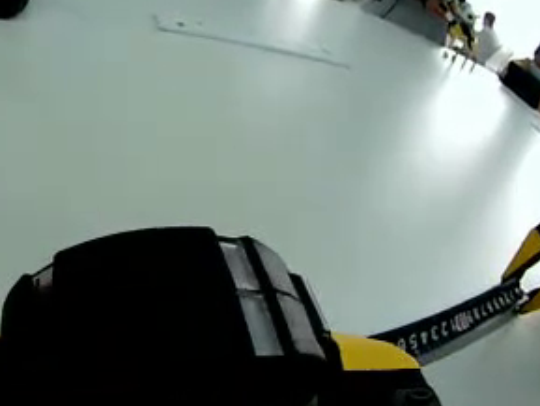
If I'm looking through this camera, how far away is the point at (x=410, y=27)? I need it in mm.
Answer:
approximately 1406 mm
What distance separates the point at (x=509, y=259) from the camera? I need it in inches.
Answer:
approximately 13.4 in
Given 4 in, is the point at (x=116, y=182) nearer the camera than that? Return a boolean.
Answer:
false
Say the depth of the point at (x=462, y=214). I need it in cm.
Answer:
approximately 35.9 cm
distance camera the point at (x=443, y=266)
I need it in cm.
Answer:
approximately 28.0 cm
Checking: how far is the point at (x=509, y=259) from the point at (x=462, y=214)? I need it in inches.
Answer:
approximately 2.8 in
